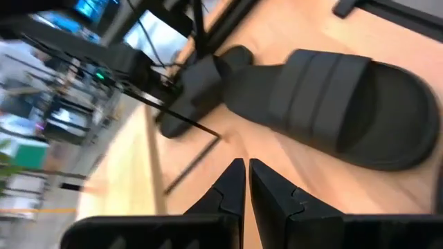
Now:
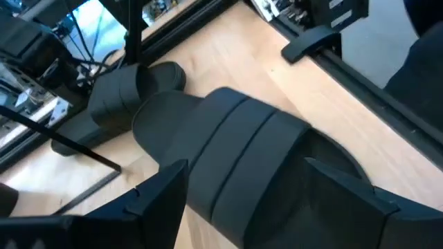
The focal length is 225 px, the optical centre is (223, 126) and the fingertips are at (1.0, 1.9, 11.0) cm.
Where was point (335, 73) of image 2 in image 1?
[384, 14]
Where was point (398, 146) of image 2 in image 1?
out of view
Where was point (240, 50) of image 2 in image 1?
[294, 19]
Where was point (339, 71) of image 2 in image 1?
[388, 11]
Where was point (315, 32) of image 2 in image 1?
out of view
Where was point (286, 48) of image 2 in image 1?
[336, 5]
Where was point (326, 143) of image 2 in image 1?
[386, 68]
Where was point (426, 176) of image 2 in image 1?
out of view
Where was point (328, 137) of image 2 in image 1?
[387, 64]
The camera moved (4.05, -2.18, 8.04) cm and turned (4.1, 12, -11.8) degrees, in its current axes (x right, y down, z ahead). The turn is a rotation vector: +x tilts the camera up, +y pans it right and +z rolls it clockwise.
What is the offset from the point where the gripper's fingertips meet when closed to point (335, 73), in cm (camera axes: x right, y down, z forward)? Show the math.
In image 1: (384, 14)
Lens distortion: small
With the camera's turn undone = (384, 14) rotated by (-4.1, -12, 11.8) degrees = (333, 71)
Disparity in x = 333 - 335 = -2 px, too small to triangulate
Depth ≈ 20.1 cm
Right of the camera = (x - centre x) × depth / focal length = (335 - 223) × 20.1 / 225 = 10.0 cm
Down from the camera = (y - centre y) × depth / focal length = (73 - 126) × 20.1 / 225 = -4.7 cm
Offset = (right, down, depth) - fingertips = (10.0, -4.7, 20.1) - (1.0, 1.9, 11.0) = (9.0, -6.6, 9.1) cm
Between the fingers? no
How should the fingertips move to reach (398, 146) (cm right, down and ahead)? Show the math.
In image 1: out of view, so can't triangulate
Depth ≈ 14.8 cm
Right of the camera ≈ 11.7 cm
Down from the camera ≈ 1.3 cm
Offset = (right, down, depth) - fingertips = (11.7, 1.3, 14.8) - (1.0, 1.9, 11.0) = (10.7, -0.6, 3.8) cm
Between the fingers? no
